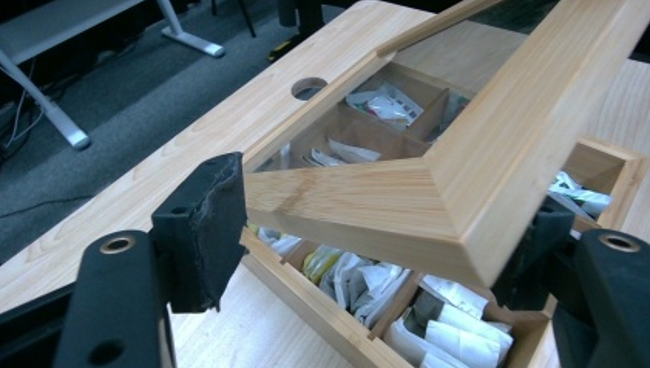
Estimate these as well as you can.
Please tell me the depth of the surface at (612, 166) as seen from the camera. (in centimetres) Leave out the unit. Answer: 24.4
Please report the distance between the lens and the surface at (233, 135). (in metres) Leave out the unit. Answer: 0.403
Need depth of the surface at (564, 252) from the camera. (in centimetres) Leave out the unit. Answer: 7.3
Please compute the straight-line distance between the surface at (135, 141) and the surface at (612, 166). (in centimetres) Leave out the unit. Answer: 156.9
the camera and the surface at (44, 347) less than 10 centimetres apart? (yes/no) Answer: Yes
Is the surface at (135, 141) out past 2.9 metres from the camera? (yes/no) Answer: No
